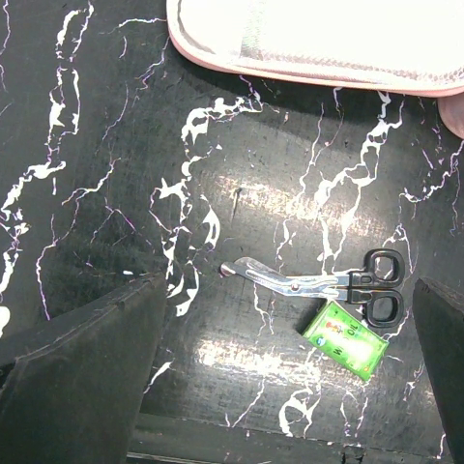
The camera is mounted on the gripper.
- Should you shift left or right to be lined up with the green packet at pixel column 344, row 338?
- Right
- From the fingertips, how far forward (along the gripper axis) is the green packet at pixel column 344, row 338 in centimetres?
- About 5.5 centimetres
